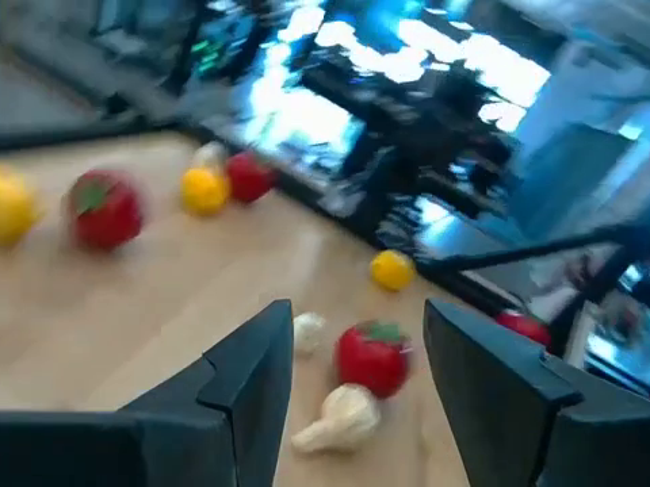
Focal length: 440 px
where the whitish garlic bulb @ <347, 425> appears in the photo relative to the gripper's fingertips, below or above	below
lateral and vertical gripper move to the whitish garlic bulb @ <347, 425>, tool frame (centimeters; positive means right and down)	(1.1, 16.7)
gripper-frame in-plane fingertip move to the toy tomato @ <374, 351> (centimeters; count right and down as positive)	(3.8, 15.4)
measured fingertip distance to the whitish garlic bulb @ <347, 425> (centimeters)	22.5
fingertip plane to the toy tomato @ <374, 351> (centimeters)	22.4
